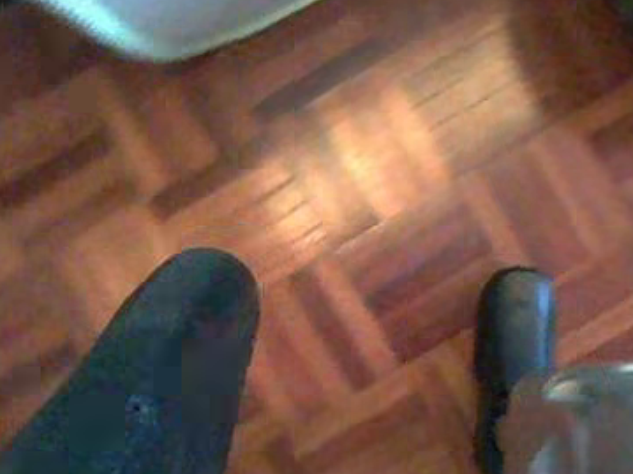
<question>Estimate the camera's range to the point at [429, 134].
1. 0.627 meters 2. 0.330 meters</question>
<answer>1</answer>
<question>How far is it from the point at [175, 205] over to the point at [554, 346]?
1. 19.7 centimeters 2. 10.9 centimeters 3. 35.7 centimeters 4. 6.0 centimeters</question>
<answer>3</answer>
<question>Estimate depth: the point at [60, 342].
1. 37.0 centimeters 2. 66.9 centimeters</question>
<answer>2</answer>
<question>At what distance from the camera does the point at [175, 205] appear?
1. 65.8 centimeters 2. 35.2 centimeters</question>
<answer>1</answer>
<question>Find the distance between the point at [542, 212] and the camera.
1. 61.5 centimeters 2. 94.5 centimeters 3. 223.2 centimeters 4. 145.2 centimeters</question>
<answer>1</answer>
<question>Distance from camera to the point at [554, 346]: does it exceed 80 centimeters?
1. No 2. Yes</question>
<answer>1</answer>
